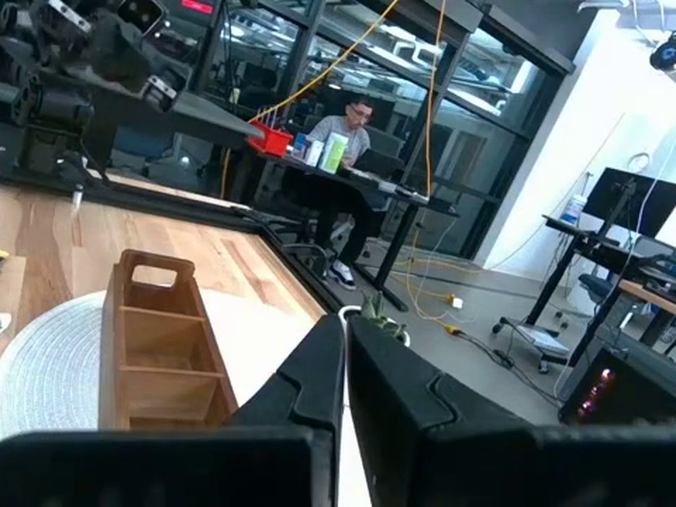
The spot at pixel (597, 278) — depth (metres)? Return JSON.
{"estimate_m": 3.67}
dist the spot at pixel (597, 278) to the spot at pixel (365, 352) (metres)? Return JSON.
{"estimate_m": 4.11}
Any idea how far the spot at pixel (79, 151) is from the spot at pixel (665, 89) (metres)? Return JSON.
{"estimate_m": 5.66}
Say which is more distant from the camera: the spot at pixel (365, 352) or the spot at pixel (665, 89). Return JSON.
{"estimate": "spot at pixel (665, 89)"}
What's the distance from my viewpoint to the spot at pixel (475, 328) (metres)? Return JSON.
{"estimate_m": 3.40}
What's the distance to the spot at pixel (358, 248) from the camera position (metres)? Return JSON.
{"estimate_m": 3.53}
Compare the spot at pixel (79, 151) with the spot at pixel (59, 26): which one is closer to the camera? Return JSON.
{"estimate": "spot at pixel (59, 26)"}
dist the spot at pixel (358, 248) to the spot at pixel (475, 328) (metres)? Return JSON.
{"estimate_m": 1.04}
